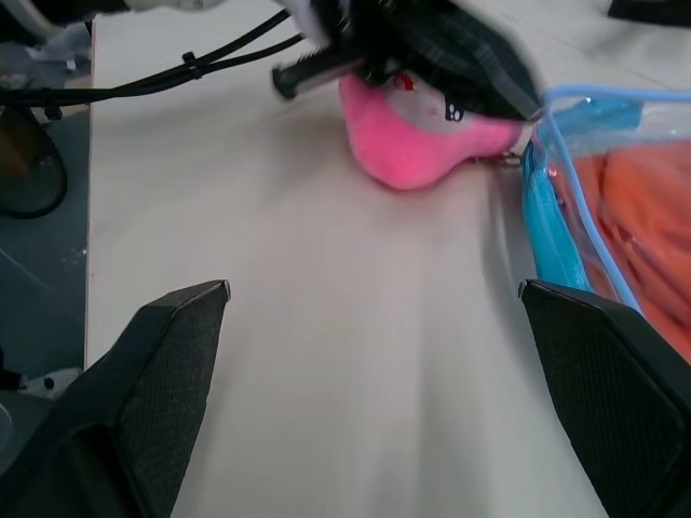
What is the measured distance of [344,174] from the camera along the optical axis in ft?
0.794

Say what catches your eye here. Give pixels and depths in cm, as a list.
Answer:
- charm (418,147): 20.5 cm

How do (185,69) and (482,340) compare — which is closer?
(482,340)

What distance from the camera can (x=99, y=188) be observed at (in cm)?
24.6

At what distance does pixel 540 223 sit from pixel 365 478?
12.4 cm

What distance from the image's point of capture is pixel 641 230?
7.07 inches

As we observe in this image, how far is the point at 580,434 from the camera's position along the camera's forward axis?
7.6 centimetres

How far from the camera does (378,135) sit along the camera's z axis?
0.682 ft

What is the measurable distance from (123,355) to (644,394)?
3.03 inches

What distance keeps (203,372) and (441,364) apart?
4.35 inches

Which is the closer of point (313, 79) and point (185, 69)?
point (313, 79)

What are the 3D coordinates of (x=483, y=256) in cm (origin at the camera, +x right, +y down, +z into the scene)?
(6.8, -0.1, 20.2)

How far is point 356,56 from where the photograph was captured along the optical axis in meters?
0.180

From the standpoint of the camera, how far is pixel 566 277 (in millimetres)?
163

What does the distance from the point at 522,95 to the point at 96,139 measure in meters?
0.255

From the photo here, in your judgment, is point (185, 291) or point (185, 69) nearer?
point (185, 291)

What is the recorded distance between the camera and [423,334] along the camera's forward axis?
179mm

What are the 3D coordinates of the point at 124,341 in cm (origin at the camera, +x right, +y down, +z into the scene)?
(-3.4, 1.3, 6.7)
